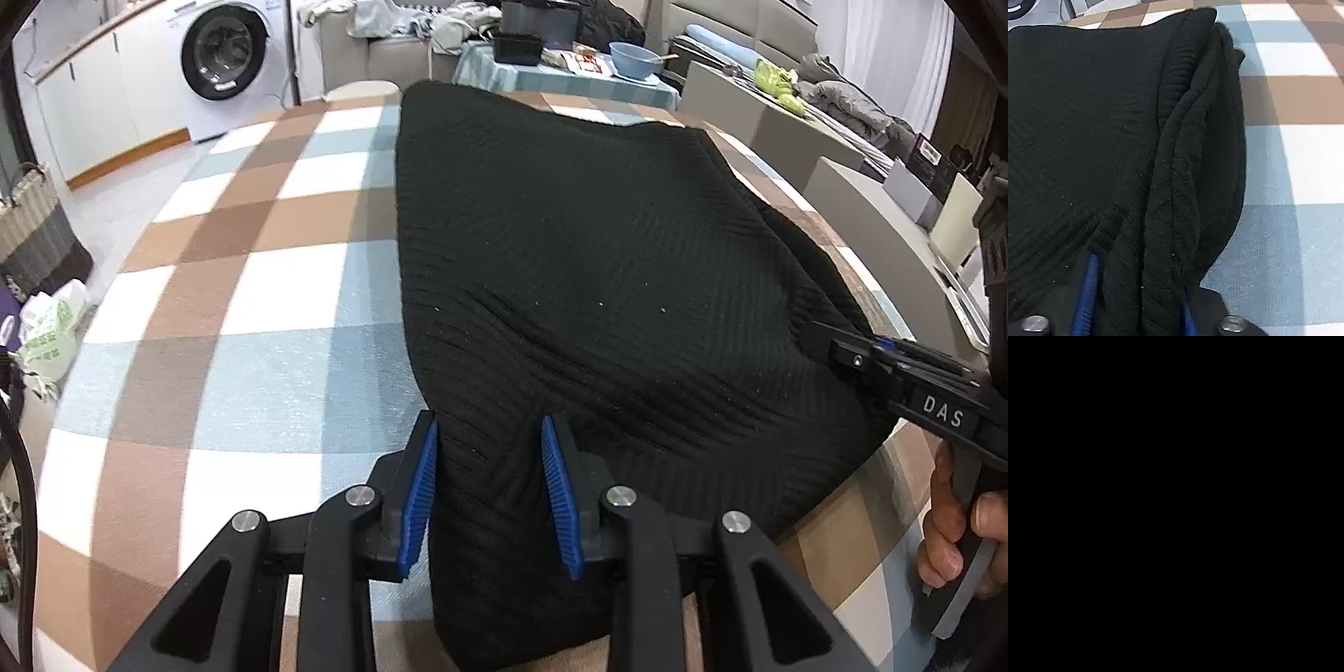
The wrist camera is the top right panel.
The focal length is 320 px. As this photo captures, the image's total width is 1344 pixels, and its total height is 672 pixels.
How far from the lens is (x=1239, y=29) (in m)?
0.329

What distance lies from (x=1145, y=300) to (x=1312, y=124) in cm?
17.1

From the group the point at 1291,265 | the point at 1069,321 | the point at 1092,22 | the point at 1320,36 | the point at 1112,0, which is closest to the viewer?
the point at 1069,321

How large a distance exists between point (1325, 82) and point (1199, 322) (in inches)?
9.10

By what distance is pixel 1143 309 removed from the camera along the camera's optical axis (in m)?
0.093

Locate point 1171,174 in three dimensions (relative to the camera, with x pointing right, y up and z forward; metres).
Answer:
(-0.002, -0.002, 0.121)

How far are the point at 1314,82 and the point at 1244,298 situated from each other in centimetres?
19.1

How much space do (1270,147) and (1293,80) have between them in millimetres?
87

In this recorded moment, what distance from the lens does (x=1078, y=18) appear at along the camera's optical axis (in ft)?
1.526

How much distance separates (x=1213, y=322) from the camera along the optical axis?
8.0 centimetres

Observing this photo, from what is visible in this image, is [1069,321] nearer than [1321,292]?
Yes

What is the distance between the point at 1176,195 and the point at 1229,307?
5.9 centimetres

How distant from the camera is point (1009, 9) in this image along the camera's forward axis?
1.873 m

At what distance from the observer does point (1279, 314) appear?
0.405 feet

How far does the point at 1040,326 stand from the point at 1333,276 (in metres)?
0.128

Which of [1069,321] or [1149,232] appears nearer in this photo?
[1069,321]

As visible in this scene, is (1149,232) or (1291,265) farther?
(1291,265)

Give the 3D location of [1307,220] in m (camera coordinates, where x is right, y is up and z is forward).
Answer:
(0.070, -0.026, 0.154)

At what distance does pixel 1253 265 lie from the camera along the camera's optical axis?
0.142 metres

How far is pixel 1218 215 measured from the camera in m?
0.138

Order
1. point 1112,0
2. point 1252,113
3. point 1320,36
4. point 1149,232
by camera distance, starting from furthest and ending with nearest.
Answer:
1. point 1112,0
2. point 1320,36
3. point 1252,113
4. point 1149,232

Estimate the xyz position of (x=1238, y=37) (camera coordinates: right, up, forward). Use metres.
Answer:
(0.070, 0.140, 0.314)

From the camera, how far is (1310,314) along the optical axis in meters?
0.121
